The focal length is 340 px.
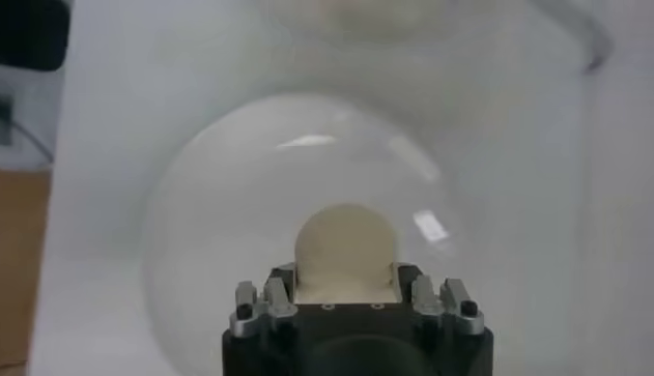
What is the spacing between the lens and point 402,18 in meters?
0.328

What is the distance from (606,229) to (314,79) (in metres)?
0.355

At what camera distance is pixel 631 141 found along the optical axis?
0.379m

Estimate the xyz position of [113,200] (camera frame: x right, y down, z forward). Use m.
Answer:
(-0.177, 0.010, 0.282)

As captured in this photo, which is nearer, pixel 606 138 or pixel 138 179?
pixel 138 179

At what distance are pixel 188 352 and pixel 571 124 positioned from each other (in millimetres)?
445

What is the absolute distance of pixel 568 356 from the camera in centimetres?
35.8

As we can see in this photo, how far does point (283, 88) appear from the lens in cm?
30.7

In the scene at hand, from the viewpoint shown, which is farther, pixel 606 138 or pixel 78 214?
pixel 606 138

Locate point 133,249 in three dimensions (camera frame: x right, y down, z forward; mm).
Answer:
(-162, 51, 284)

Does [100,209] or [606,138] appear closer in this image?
[100,209]

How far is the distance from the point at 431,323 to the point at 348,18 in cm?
28.0

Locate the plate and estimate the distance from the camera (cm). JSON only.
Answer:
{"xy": [203, 235], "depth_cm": 29.4}

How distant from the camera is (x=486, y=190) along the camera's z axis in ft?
1.107

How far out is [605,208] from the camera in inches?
14.55

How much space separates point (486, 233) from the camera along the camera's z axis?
1.100 ft

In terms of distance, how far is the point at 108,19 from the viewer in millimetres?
287

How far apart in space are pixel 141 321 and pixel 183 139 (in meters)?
0.159
